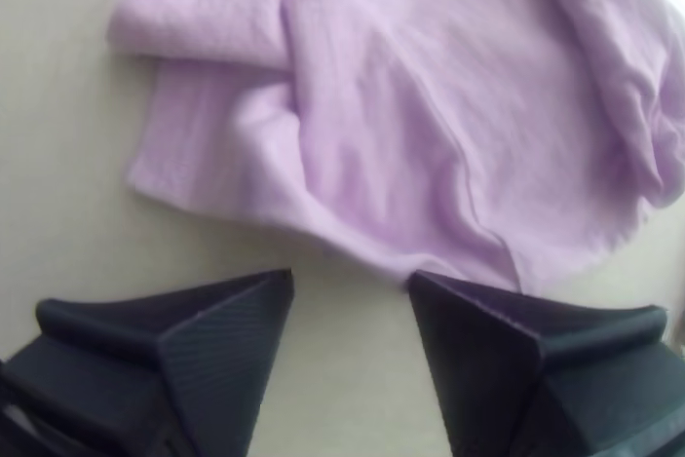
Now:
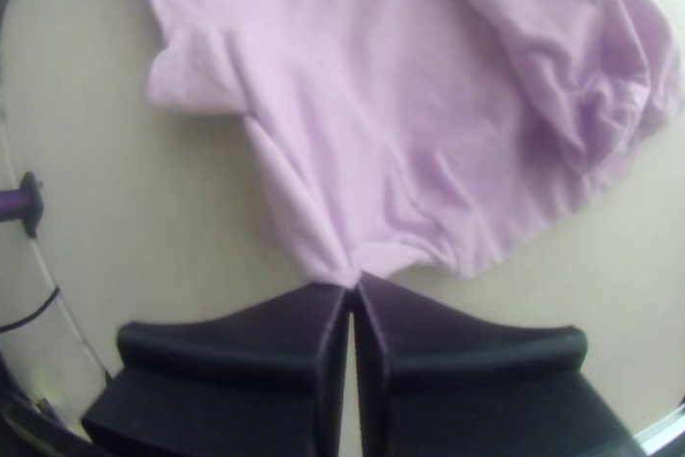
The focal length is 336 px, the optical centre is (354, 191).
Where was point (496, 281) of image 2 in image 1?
hidden
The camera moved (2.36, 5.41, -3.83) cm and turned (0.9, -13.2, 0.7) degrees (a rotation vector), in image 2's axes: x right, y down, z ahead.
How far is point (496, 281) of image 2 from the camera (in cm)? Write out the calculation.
Match in image 1: hidden, so can't triangulate
Estimated depth ~ 16.0 cm
